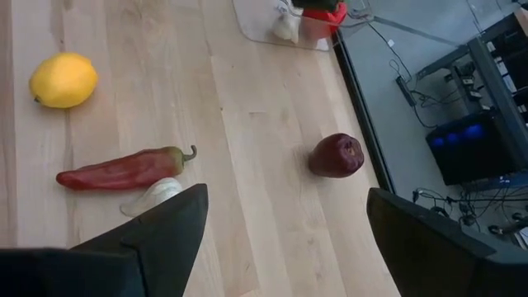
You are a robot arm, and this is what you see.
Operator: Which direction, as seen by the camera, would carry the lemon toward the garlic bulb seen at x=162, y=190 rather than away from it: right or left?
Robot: right
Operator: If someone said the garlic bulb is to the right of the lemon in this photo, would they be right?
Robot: yes
